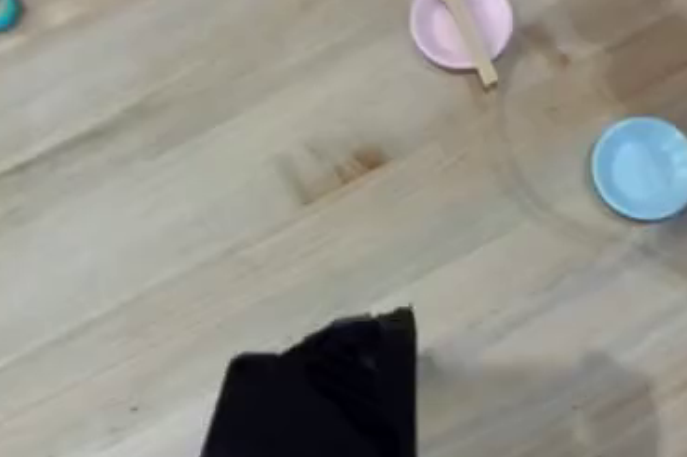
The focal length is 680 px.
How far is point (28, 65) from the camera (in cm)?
53.4
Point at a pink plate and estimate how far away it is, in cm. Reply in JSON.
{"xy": [433, 26], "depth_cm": 52.9}
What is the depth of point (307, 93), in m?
0.53
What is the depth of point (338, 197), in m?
0.51
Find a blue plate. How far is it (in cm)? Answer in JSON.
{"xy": [643, 155], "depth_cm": 50.9}
